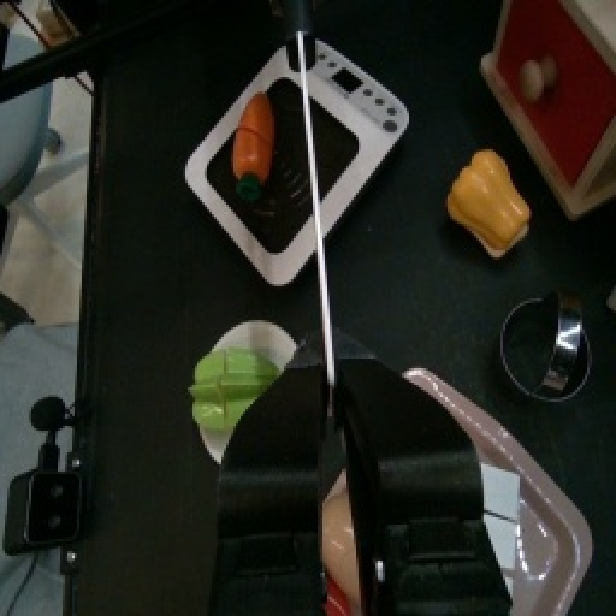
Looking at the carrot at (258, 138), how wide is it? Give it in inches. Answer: Roughly 1.6 in.
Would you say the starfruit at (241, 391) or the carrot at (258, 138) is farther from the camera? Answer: The carrot, I'd say.
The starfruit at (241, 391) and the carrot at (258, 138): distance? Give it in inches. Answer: About 8.2 in, straight-line.
